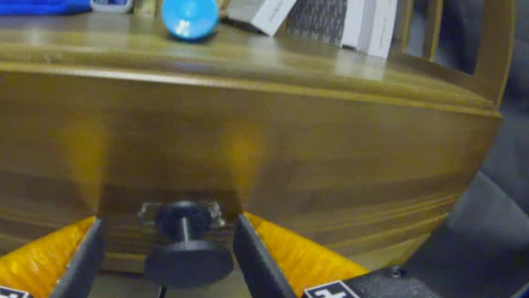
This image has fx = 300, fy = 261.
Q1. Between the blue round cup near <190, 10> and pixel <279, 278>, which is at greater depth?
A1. blue round cup near <190, 10>

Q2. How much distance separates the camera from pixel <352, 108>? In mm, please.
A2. 134

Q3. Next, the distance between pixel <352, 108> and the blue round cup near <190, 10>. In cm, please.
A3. 11.1

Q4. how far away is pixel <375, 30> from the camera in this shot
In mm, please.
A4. 326

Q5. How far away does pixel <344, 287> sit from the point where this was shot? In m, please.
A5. 0.085

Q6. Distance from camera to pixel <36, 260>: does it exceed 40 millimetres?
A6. Yes.

